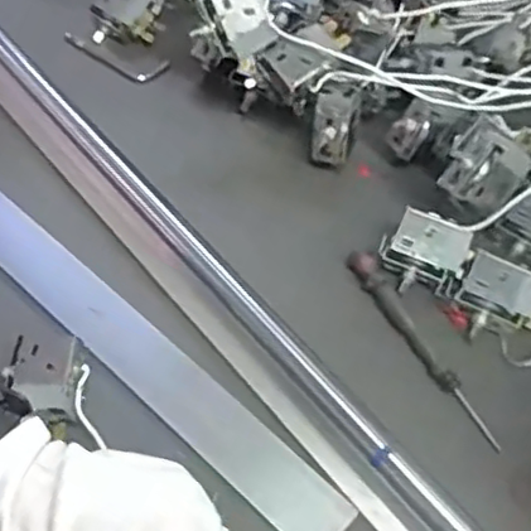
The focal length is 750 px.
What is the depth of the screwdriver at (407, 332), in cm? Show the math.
Opposite edges: (356, 251), (493, 451)
True span parallel to the image plane ≈ 14.4 cm
Span in pixels = √((493 − 356)² + (451 − 251)²) = 242 px
Depth = focal length × true span ÷ span in pixels = 750 × 14.4 ÷ 242 = 44.6 cm
